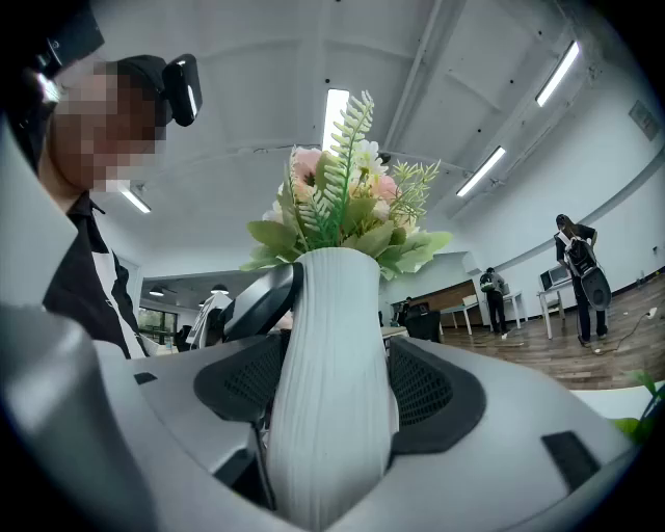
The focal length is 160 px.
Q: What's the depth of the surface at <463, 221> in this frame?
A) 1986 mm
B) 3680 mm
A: B
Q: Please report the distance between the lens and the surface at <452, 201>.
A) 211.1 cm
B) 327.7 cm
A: B
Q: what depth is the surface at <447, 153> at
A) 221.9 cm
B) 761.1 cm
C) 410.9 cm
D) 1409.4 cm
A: A
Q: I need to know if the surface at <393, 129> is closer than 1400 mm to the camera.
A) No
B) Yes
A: A
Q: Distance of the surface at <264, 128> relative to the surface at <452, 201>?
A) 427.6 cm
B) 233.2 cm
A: A
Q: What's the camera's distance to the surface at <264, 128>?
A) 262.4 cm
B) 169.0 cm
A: B
